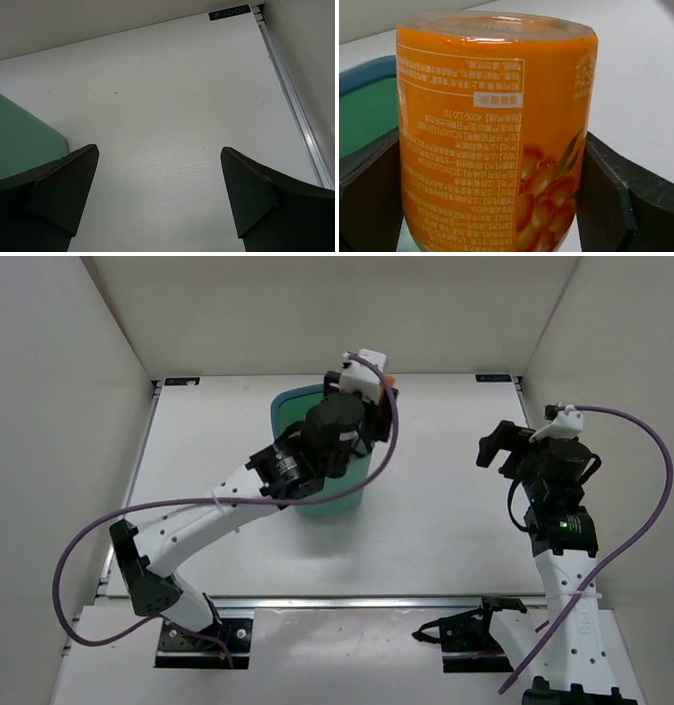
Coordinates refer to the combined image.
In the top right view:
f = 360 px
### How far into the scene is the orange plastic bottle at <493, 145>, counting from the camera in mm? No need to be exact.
99

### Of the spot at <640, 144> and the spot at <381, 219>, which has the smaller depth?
spot at <381, 219>

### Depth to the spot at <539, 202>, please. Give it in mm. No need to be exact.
110

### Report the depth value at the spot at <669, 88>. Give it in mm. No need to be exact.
627

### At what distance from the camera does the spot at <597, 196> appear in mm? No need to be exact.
105

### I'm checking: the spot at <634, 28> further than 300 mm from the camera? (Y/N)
Y

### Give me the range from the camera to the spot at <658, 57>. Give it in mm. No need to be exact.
658

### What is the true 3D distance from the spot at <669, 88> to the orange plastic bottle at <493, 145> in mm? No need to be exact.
606

